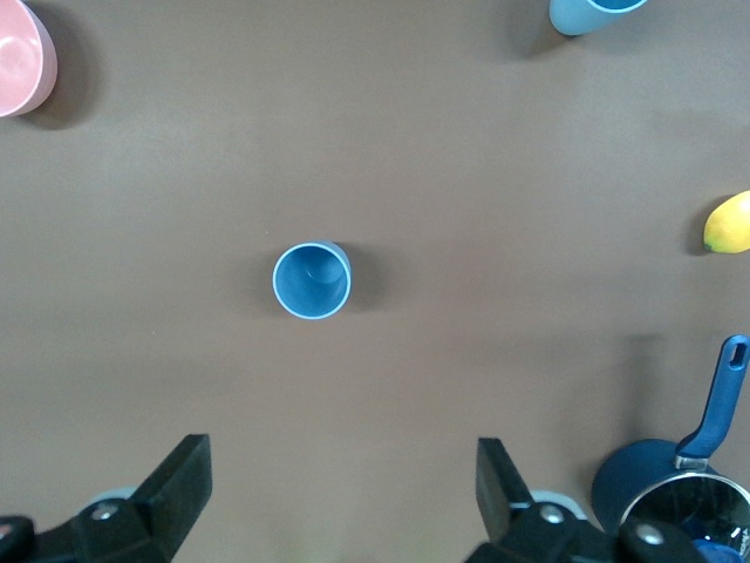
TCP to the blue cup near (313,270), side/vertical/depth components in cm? 6.4 cm left, 3.0 cm up and 39.6 cm forward
